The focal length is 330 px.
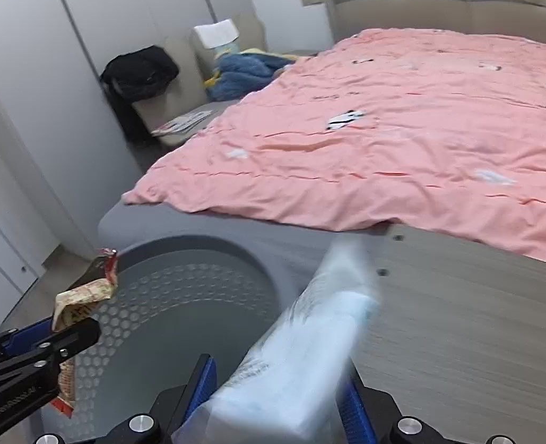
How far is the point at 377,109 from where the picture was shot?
2.495 feet

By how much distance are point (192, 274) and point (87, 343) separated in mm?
165

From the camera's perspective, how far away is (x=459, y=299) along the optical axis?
203 millimetres

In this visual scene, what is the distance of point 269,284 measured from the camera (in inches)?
9.79

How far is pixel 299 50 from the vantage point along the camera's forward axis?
231.1 cm

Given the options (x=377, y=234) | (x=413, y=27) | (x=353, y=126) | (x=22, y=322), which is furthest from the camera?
(x=413, y=27)

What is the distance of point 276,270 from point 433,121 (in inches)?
23.09

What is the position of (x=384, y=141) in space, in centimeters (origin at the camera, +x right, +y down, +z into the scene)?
(21.9, -16.6, 61.0)

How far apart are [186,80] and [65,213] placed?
2.970 feet

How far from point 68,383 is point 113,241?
26.44 inches

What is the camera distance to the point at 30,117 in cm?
114.4

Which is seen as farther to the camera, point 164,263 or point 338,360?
point 164,263

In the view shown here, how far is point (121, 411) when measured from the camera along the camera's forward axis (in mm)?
303

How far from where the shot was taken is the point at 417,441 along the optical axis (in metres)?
0.058

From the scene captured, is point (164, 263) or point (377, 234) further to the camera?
point (377, 234)

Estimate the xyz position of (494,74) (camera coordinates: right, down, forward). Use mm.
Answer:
(776, -575, 886)

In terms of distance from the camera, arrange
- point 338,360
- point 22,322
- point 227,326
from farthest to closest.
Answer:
1. point 22,322
2. point 227,326
3. point 338,360

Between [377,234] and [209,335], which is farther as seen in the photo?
[377,234]

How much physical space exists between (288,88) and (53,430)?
1175mm

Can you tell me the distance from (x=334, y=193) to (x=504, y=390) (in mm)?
416

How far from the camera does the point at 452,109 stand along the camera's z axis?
666 millimetres

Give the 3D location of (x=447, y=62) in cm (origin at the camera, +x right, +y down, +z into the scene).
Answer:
(67.3, -66.6, 105.5)

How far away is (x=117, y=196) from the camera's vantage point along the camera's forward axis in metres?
1.609
